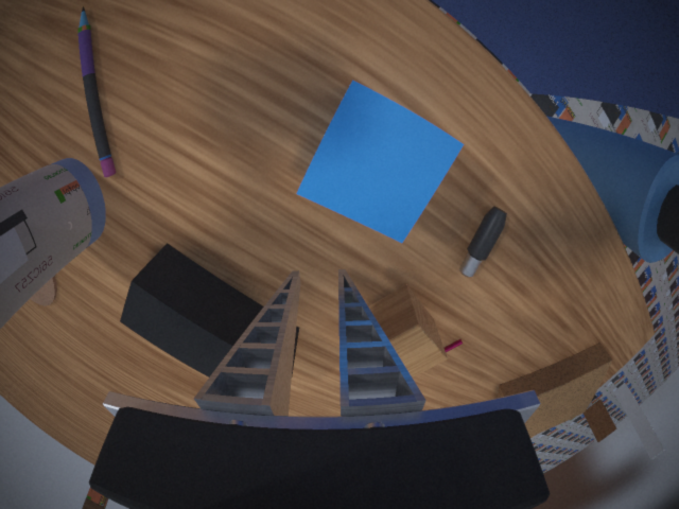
Ranking the cube at [379, 163] and the block at [410, 330] by depth, the farther comes out as the block.
Ranking the box at [561, 387] and the plug at [484, 241] by depth, the farther comes out as the box.
Ranking pixel [464, 299] and the pen at [93, 97] by depth, the farther comes out as pixel [464, 299].
Ranking pixel [34, 119] and pixel [644, 292] by depth, the farther comes out as pixel [644, 292].
